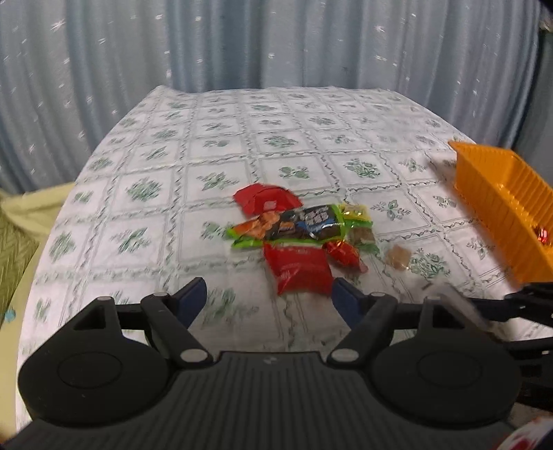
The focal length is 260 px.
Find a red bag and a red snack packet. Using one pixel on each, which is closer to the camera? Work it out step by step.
Red bag: pixel (258, 199), depth ≈ 26.9 cm
Red snack packet: pixel (296, 268), depth ≈ 19.2 cm
Compare the depths: 19.2 < 26.9
Closer: red snack packet
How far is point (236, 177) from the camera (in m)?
0.327
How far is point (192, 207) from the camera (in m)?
0.285
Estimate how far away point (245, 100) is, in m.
0.557
